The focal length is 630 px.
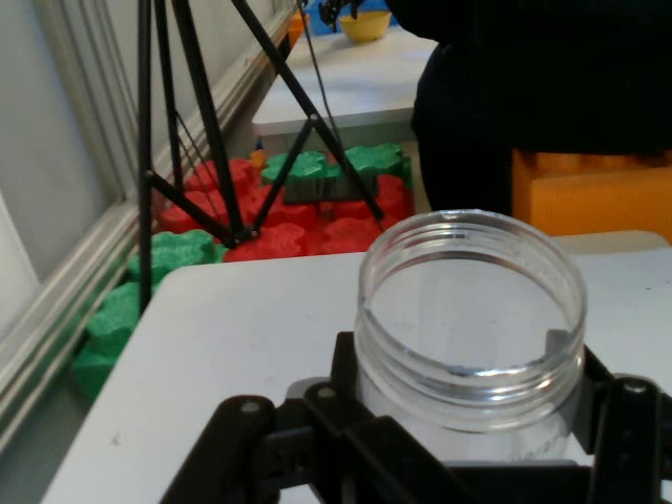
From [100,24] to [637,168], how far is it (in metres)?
0.79

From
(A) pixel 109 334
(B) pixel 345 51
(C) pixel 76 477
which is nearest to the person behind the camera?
(C) pixel 76 477

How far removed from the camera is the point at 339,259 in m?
0.78

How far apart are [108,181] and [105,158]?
40 millimetres

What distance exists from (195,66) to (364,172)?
39.9cm

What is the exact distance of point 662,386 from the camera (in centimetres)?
53.2

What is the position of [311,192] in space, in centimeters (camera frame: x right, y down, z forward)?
(-4.0, -10.3, 106.3)

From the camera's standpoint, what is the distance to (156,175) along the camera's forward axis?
78.0 centimetres

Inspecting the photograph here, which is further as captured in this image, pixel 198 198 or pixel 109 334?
pixel 198 198

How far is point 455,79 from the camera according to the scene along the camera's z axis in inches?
34.36

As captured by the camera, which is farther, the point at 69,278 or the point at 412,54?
the point at 412,54

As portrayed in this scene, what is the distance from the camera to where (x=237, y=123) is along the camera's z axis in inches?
66.92

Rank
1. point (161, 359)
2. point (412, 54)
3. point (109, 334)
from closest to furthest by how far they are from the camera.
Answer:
1. point (161, 359)
2. point (109, 334)
3. point (412, 54)

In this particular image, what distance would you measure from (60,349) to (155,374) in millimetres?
220

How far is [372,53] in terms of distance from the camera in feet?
5.53

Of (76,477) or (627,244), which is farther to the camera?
(627,244)

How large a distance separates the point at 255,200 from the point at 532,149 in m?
0.49

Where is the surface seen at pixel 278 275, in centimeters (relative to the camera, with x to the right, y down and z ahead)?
(-6.8, 2.6, 76.4)

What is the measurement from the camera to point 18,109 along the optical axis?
2.809ft

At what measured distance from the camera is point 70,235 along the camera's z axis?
95.3 centimetres

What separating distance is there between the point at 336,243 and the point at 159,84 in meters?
0.58

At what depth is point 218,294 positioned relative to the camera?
742mm

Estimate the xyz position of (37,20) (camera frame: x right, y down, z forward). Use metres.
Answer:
(-0.424, -0.333, 0.912)
